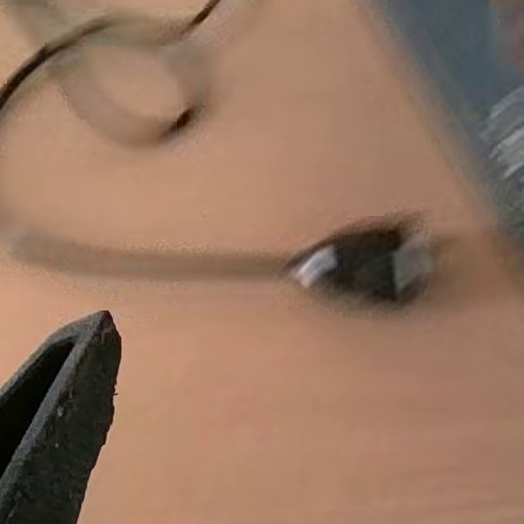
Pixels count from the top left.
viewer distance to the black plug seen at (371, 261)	28.0 centimeters
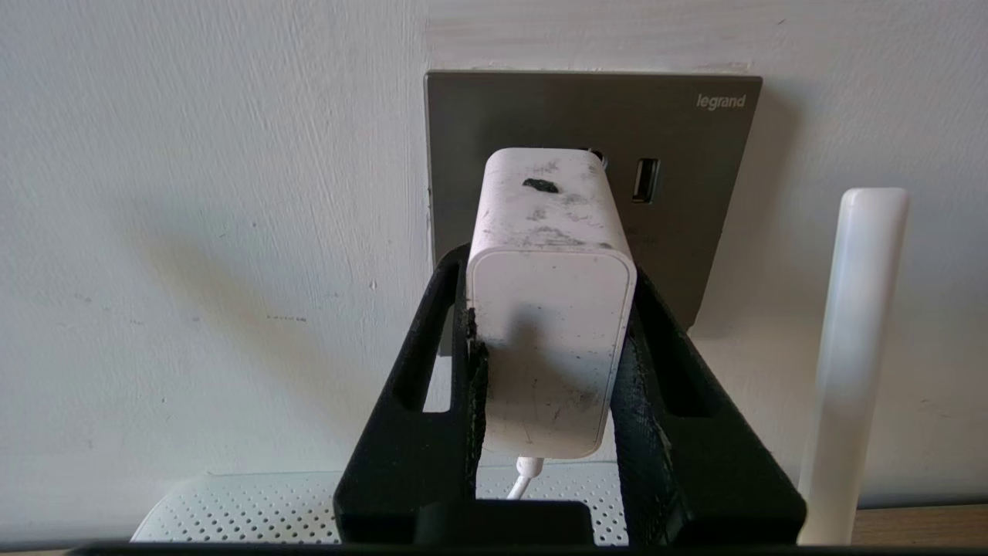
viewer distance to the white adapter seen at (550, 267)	8.8 centimeters
